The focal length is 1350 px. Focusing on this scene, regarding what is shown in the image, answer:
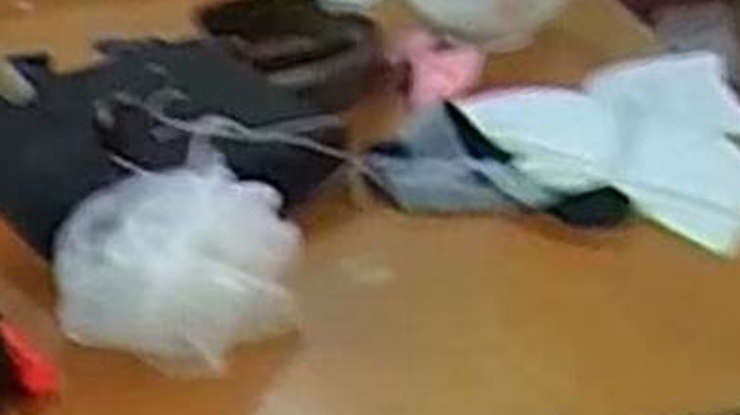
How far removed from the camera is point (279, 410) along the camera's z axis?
496 millimetres

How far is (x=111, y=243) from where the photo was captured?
540mm

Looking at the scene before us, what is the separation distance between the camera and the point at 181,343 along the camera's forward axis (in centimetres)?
52.4

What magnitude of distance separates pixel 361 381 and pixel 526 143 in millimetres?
208

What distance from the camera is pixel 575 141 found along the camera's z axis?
0.69 m

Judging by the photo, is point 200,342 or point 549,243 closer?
point 200,342

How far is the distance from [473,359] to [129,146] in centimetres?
17.9

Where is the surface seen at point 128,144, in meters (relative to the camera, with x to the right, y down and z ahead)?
(-0.107, -0.028, 0.594)

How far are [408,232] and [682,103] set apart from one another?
0.643 ft

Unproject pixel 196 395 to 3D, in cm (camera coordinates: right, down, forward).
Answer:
(-6.5, 7.0, 50.6)

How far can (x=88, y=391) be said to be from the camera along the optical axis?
511 mm

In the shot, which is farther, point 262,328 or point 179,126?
point 179,126

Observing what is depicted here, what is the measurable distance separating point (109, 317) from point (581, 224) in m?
0.22

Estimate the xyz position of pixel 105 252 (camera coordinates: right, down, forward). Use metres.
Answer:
(-0.103, 0.018, 0.525)

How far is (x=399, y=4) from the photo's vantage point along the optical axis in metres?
0.82

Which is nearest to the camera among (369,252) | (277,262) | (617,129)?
(277,262)

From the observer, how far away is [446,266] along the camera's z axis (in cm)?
60.2

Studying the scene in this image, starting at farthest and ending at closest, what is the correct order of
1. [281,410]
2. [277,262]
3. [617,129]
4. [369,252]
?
[617,129] → [369,252] → [277,262] → [281,410]

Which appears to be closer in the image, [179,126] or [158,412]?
[158,412]

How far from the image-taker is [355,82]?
734mm

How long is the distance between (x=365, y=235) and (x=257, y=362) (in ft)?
0.37

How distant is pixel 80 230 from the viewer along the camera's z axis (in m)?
0.55

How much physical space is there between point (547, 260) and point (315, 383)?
141 millimetres
